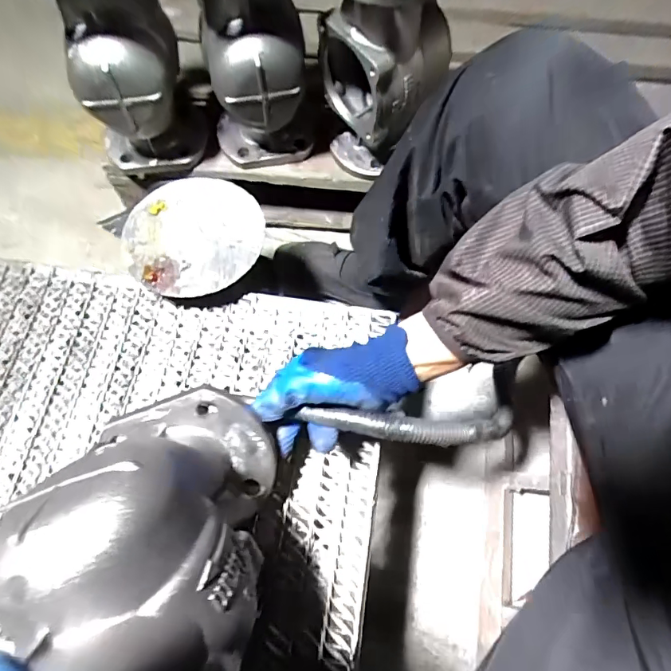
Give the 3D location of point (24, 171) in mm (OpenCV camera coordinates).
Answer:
(-595, -313, 850)

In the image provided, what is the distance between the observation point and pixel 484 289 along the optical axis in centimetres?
31.3

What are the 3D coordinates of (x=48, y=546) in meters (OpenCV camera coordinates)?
(-0.152, 0.111, 0.235)

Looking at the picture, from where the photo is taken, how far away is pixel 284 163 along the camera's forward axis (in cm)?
69.6

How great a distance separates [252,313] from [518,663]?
40.9 cm

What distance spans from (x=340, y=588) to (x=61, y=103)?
0.937m

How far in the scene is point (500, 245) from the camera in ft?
1.102

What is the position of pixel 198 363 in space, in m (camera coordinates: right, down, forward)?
(-0.160, 0.033, 0.517)

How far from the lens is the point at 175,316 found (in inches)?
21.18

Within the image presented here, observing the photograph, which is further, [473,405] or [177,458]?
[473,405]

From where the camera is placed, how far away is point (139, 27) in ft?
1.678

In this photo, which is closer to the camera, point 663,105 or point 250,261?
point 250,261

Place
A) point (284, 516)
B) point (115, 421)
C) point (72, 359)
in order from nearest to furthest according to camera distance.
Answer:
point (115, 421), point (284, 516), point (72, 359)

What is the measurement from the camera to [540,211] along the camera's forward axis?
0.961 ft

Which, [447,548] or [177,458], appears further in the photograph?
[447,548]

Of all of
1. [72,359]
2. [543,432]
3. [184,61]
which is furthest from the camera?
[184,61]

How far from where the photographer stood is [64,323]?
536mm

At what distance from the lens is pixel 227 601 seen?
27.4 centimetres

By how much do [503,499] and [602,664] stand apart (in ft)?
1.193

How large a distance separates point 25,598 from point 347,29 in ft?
1.948

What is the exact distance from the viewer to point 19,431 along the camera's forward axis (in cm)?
48.9

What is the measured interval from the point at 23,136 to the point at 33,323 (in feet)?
1.770

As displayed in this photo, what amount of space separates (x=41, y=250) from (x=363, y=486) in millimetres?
728
